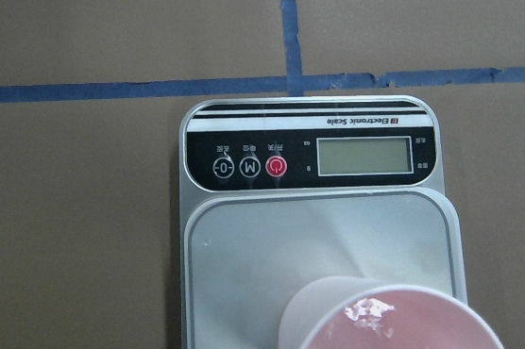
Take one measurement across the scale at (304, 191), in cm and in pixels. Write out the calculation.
Real span ≈ 14.5 cm
Edge pixels: (181, 234), (458, 228)
Apparent span = sqrt((458 - 181)^2 + (234 - 228)^2) = 277 px
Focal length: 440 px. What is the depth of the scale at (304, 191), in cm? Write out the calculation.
Distance = focal length * real span / apparent span = 440 * 14.5 / 277 = 23.0 cm
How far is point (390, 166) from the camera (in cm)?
25.0
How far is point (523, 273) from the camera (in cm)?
26.8
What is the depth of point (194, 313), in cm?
22.1
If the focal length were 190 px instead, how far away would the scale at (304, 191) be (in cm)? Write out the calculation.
Distance = focal length * real span / apparent span = 190 * 14.5 / 277 = 9.9 cm
